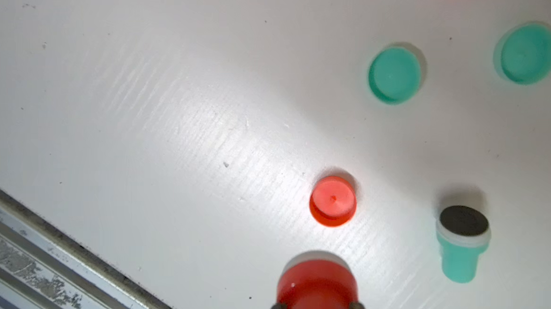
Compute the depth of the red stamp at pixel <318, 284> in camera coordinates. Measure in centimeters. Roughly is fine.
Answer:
9 centimeters
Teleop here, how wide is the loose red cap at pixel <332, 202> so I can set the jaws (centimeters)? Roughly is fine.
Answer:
3 centimeters
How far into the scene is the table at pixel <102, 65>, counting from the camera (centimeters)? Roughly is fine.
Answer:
17 centimeters
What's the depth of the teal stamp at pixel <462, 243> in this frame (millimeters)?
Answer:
157 millimeters
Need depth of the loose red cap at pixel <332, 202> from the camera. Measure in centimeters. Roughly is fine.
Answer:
18 centimeters
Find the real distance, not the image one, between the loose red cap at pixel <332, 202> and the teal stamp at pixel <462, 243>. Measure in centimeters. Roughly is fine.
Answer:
7 centimeters
